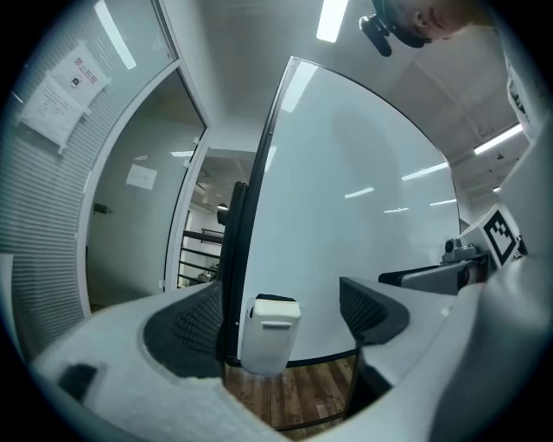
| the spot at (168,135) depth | 0.862 meters |
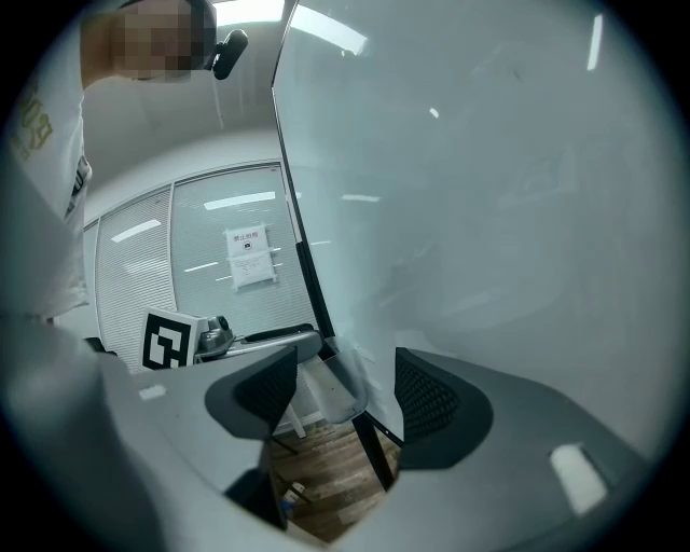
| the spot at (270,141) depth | 1.300 meters |
